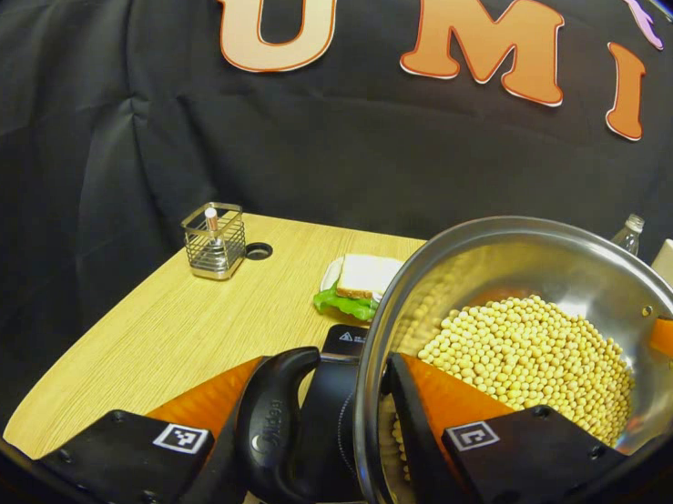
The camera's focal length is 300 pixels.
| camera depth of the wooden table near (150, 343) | 13 inches |
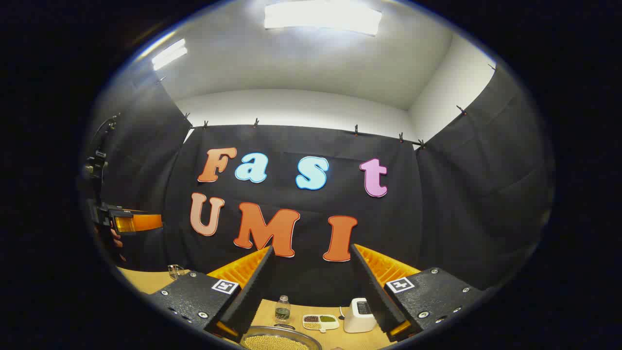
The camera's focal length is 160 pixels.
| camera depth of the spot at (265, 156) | 37 inches |
